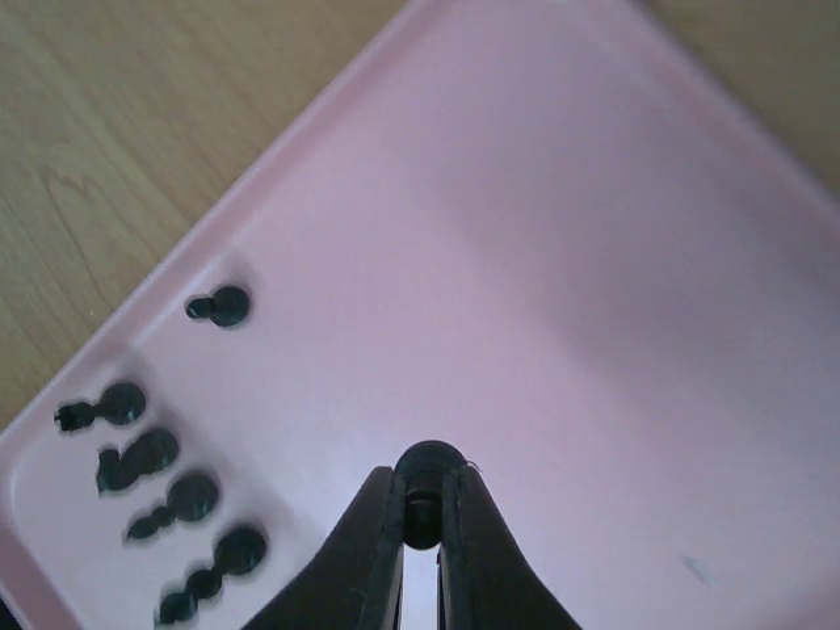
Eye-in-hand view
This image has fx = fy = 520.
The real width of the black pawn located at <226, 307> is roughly 1.3 cm.
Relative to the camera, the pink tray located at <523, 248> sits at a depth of 16.5 cm.
